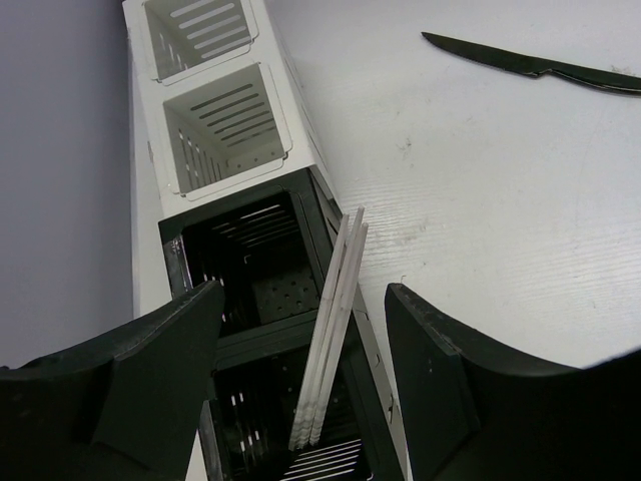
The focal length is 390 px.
Sideways adjustment for the black knife?
Right: 187 mm.
How far is the black knife beyond where the jaws currently end, along the gripper axis?
280 mm.
